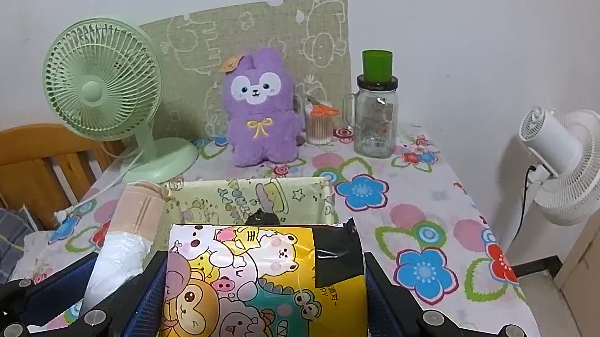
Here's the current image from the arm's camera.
Query: If the photo were rotated a quarter turn counterclockwise, would the green desk fan end up nearer the bottom or top?
(a) top
(b) bottom
Result: (b)
Query: To make space for a caption beside the purple plush toy, away from the green lid, should the image be padded on the right or left edge?
(a) left
(b) right
Result: (a)
Query: Reading the photo as a north-up map, which of the purple plush toy or the green lid would you reach first when walking in from its southern edge?
(a) the purple plush toy
(b) the green lid
Result: (a)
Query: Using screen coordinates where y increases downward, is the dy needed to move a cursor from the green lid to the purple plush toy negative or positive?
(a) negative
(b) positive
Result: (b)
Query: If the green desk fan were shoved straight toward the purple plush toy, which way would it slide in the camera's view, right or left?
(a) right
(b) left
Result: (a)
